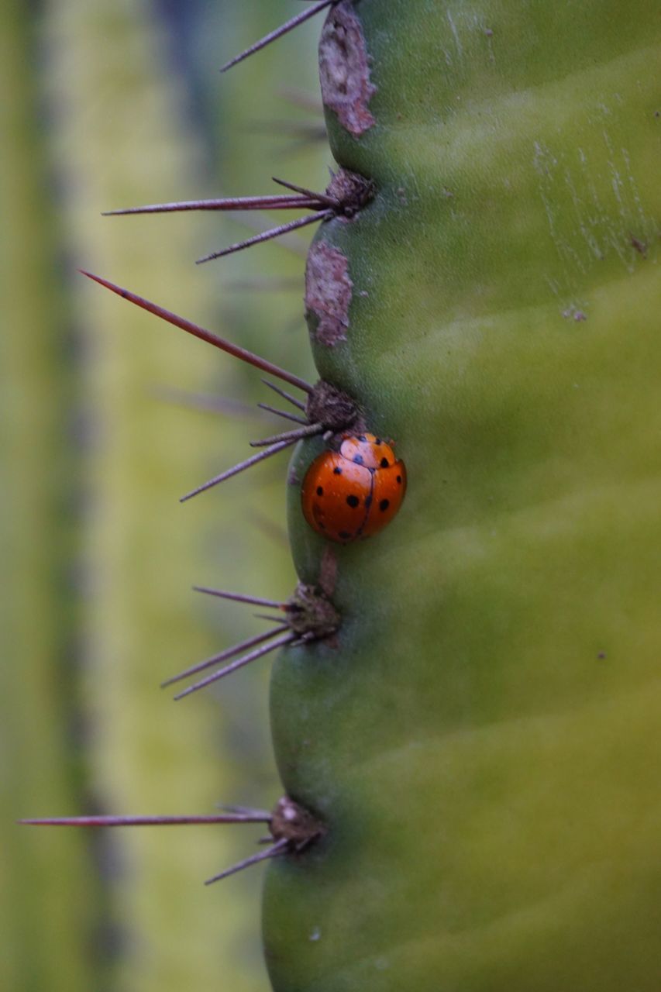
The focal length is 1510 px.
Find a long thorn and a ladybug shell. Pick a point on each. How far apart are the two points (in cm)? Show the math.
Long thorn: pixel (154, 821), depth ≈ 9.3 cm
Ladybug shell: pixel (353, 489), depth ≈ 7.9 cm
Gap in the image plane ≈ 2.4 cm
Depth gap = 9.3 - 7.9 = 1.4 cm
Straight-line distance = √(gap in the image plane² + depth gap²) = √(2.4² + 1.4²) = 2.8 cm
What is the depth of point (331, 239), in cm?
8.2
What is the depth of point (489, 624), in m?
0.09
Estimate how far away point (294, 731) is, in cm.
8.6
